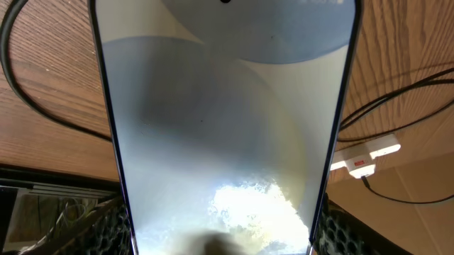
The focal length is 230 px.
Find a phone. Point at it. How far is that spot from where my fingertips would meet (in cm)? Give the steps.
Where the fingertips would meet: at (225, 209), depth ≈ 9.5 cm
Phone: at (224, 70), depth ≈ 6.7 cm
Ahead = object depth - fingertip depth = 6.7 - 9.5 = -2.8 cm
Right of the fingertips ≈ 0.0 cm
Down from the fingertips ≈ -5.0 cm
Straight-line distance = √(ahead² + right² + down²) = √((-2.8)² + 0.0² + (-5.0)²) = 5.7 cm
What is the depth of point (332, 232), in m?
0.079
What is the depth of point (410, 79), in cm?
28.0
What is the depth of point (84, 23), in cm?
14.8
